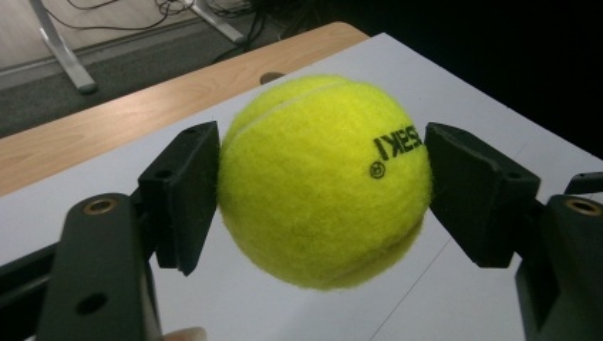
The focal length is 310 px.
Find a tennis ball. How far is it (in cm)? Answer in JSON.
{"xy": [324, 172], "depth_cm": 8.3}
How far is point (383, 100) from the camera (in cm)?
9.7
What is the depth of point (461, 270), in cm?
29.4
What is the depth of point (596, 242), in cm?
6.0
